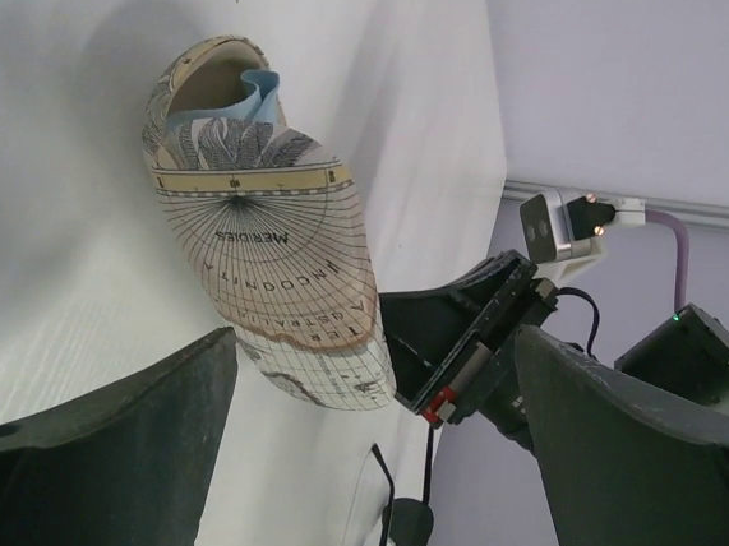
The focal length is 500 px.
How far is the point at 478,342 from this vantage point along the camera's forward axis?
10.29 inches

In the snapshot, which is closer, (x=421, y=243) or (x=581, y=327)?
(x=421, y=243)

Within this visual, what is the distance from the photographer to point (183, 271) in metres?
0.195

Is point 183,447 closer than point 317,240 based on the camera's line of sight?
Yes

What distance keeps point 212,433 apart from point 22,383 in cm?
6.1

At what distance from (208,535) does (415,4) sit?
13.85 inches

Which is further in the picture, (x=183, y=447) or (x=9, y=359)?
(x=9, y=359)

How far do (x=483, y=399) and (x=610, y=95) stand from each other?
0.503 m

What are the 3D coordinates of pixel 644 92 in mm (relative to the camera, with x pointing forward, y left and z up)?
(582, -330, 213)

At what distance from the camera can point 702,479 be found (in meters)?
0.062

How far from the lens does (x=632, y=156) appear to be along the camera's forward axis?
69.5cm

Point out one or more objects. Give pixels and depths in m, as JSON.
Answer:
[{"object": "sunglasses", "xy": [409, 528], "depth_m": 0.496}, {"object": "case", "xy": [275, 268], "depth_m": 0.157}]

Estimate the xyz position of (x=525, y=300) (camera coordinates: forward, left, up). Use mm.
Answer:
(267, -87, -15)

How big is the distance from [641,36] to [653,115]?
13.2cm

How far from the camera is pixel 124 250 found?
0.168 m

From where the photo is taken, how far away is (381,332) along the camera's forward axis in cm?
18.8

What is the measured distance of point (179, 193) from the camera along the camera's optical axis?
0.477 ft

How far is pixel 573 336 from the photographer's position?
804mm
